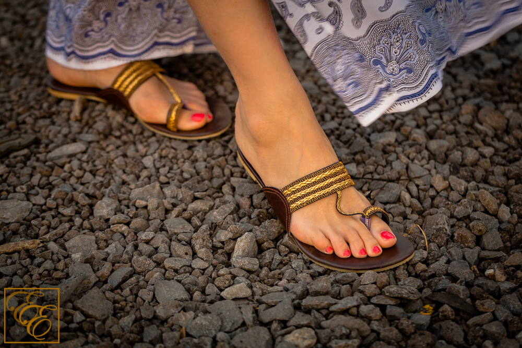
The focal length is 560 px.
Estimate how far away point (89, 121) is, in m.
0.718
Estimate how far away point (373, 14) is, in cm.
53.2
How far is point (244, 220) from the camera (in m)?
0.580
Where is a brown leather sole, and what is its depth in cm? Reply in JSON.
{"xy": [163, 130], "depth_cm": 68.5}
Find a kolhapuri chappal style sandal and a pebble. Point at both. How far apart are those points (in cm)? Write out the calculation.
Kolhapuri chappal style sandal: pixel (127, 90), depth ≈ 69.7 cm
Pebble: pixel (67, 150), depth ≈ 66.9 cm
Gap in the image plane ≈ 10.1 cm
Depth gap = 69.7 − 66.9 = 2.8 cm
Total distance = √(gap in the image plane² + depth gap²) = √(10.1² + 2.8²) = 10.5 cm
